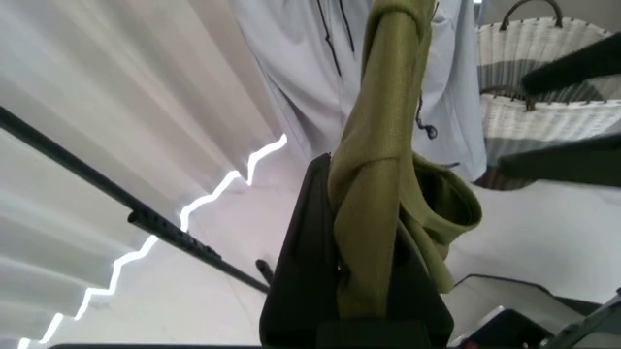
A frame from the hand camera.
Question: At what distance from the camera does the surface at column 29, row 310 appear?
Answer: 1.22 m

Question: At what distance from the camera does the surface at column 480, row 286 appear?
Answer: 0.75 m

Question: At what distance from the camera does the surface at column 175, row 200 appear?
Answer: 1.41 m

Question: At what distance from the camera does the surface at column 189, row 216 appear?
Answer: 1.47 m

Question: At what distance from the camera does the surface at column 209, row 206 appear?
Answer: 1.48 m

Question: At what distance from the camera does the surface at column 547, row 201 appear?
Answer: 1.06 m

